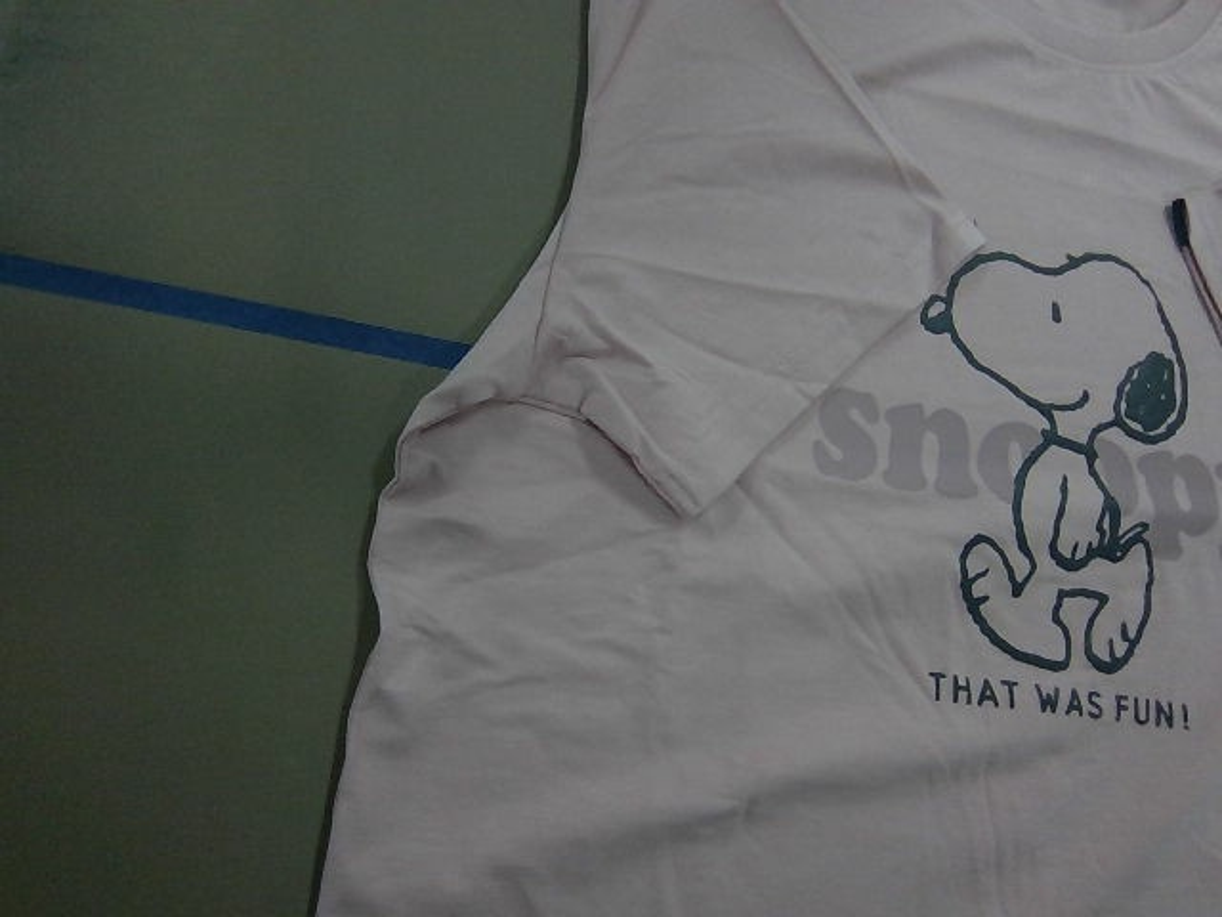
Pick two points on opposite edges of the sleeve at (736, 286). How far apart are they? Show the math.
Physical size ≈ 13.3 cm
Endpoints: (584, 126), (830, 385)
Apparent size = √((830 - 584)² + (385 - 126)²) = 357 px
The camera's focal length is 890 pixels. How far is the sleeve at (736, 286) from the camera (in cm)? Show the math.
Distance from the camera = focal length × physical size / apparent size = 890 × 13.3 / 357 = 33.2 cm
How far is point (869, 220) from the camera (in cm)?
34.9
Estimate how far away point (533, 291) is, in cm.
31.3
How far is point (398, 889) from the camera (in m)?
0.272
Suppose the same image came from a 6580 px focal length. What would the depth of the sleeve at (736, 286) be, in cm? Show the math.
Distance from the camera = focal length × physical size / apparent size = 6580 × 13.3 / 357 = 245.1 cm
